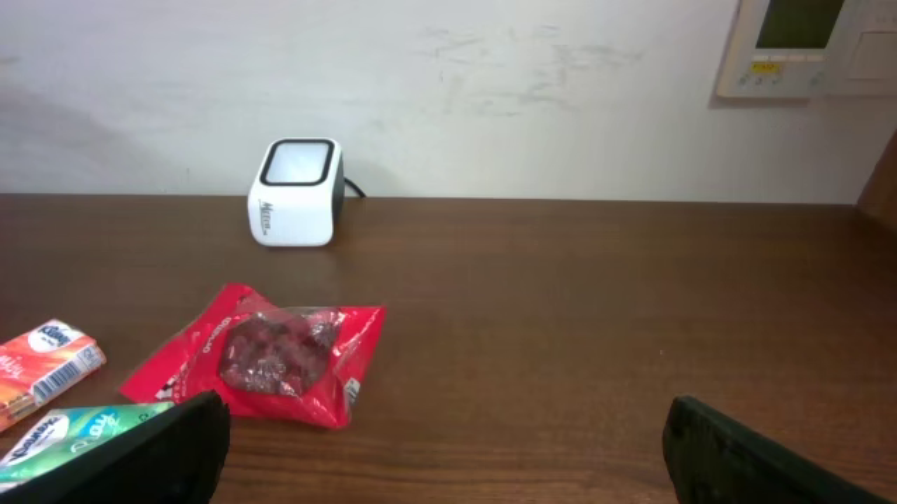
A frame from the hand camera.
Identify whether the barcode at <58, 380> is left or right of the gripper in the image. Confirmed: left.
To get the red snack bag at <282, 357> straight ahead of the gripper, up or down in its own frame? It's down in the gripper's frame.
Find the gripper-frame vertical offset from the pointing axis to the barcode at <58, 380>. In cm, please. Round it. Go 14 cm down.
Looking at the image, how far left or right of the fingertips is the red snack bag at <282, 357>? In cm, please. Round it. 10 cm to the left or so.
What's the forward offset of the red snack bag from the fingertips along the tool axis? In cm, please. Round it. 16 cm more.
